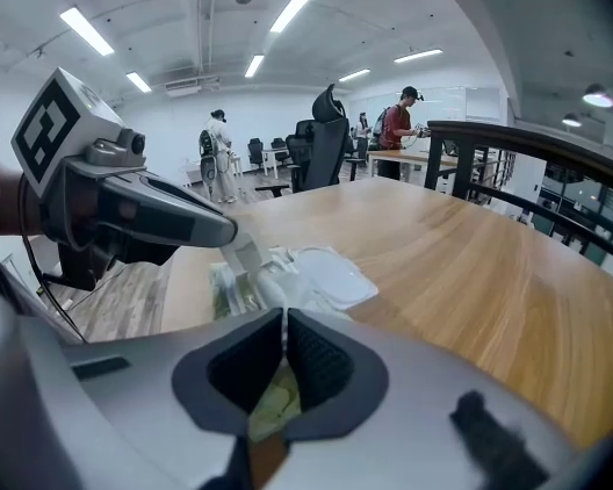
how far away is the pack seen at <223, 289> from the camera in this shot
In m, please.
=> ~0.14 m
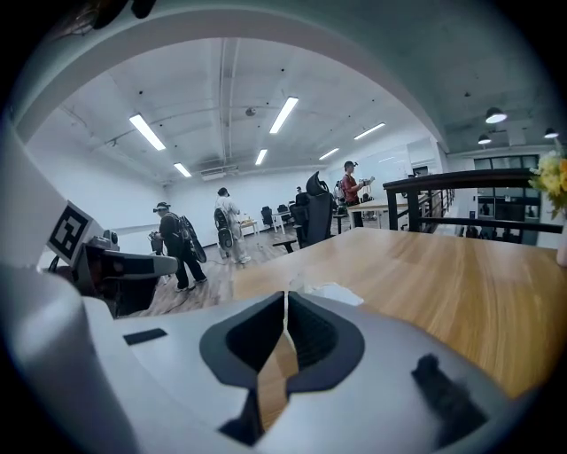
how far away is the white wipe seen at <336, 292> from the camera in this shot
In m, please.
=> ~0.24 m
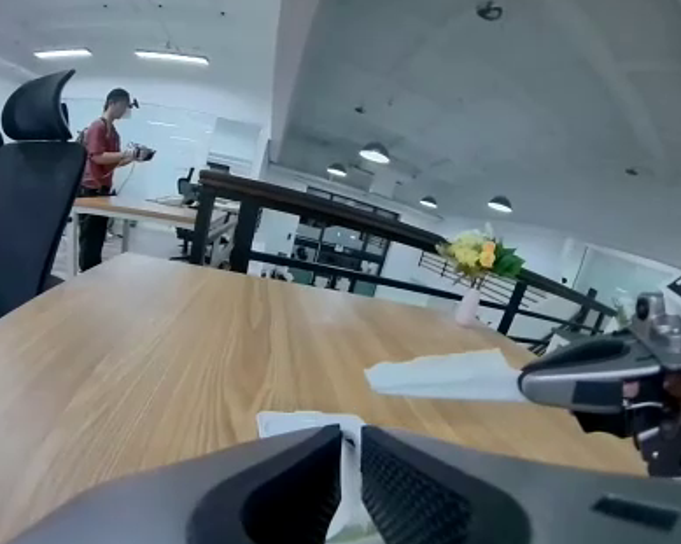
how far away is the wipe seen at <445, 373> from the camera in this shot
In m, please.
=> ~0.19 m
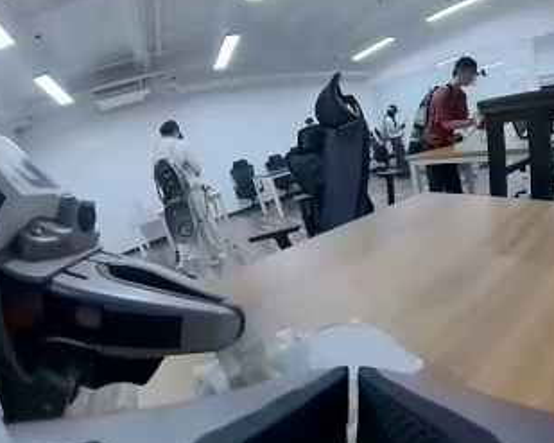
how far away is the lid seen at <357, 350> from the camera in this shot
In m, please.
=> ~0.18 m
